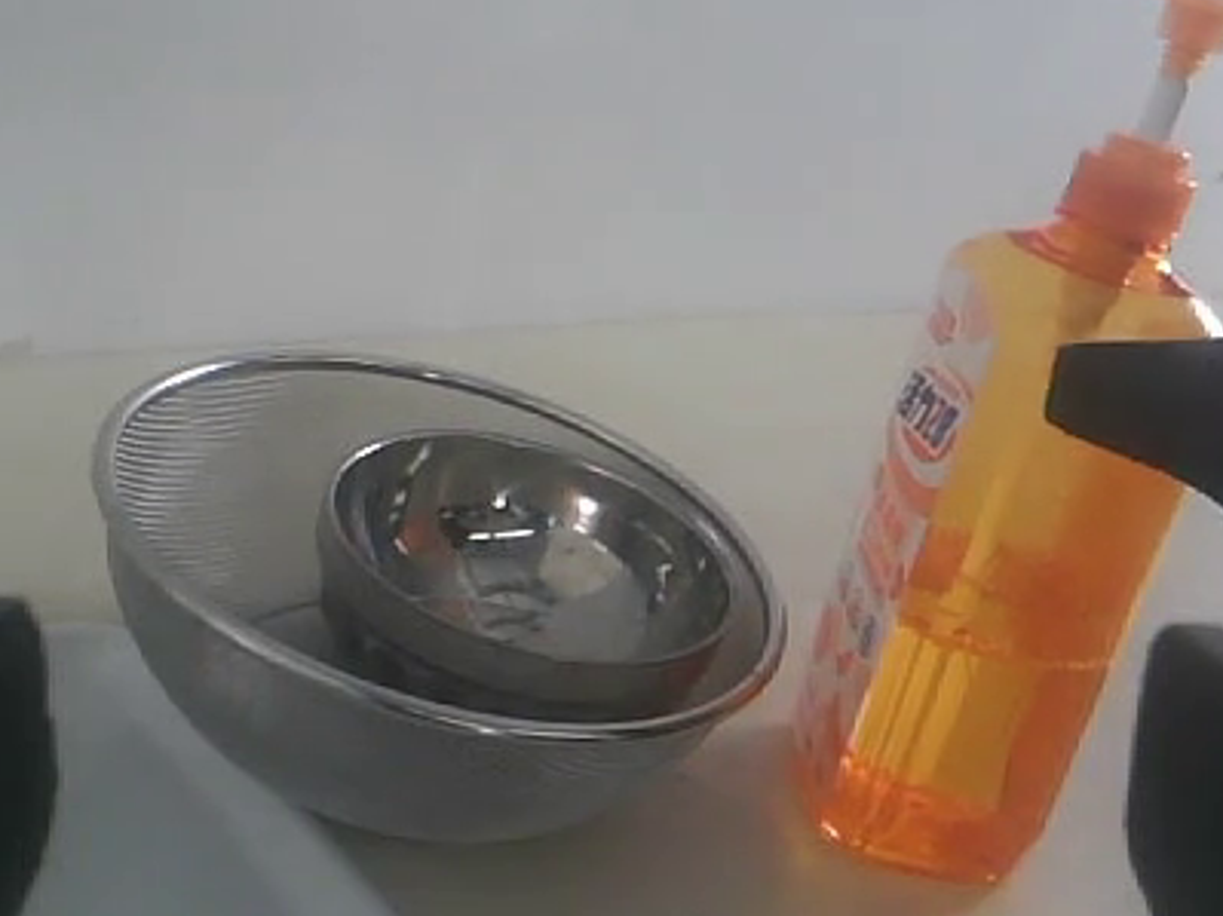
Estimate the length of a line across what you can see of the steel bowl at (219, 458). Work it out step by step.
True size ~ 18.0 cm
Opposite edges: (96, 494), (733, 706)
Size in pixels = sqrt((733 - 96)**2 + (706 - 494)**2) = 671 px
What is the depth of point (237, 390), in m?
0.462
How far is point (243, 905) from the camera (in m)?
0.398
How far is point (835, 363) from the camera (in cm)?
95.7
